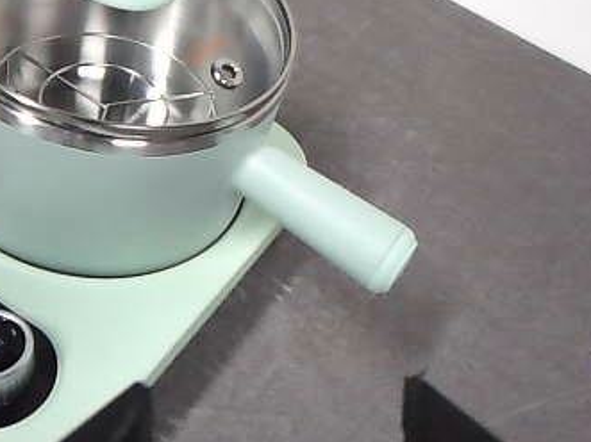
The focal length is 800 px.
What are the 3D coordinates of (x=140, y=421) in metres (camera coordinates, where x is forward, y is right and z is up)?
(0.110, -0.021, -0.028)

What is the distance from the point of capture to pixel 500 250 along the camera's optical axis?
1.742ft

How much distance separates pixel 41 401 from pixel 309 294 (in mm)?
185

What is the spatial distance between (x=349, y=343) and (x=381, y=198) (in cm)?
12.1

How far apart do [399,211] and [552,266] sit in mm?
108

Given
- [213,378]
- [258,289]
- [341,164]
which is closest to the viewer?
[213,378]

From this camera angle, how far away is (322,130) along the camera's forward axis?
1.836ft

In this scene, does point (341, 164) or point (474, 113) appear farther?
point (474, 113)

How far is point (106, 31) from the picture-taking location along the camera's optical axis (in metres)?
0.37

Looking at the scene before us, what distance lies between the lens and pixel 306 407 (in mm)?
414

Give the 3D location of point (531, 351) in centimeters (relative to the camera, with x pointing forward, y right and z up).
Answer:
(48.1, 13.9, -7.8)

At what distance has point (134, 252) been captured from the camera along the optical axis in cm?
35.4

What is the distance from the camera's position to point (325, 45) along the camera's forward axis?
62.7 centimetres

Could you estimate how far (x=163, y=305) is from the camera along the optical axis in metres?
0.36

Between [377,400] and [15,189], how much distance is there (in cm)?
21.8

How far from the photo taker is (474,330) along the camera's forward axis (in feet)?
1.57

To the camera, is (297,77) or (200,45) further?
(297,77)

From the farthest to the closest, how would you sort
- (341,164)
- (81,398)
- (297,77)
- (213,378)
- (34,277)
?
(297,77), (341,164), (213,378), (34,277), (81,398)

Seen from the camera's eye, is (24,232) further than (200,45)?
No

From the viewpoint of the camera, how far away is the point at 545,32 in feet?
2.33

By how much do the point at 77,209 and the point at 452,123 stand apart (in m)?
0.36

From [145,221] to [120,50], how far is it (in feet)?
0.29

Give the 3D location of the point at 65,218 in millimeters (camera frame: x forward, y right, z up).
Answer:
(329, -95, 1)
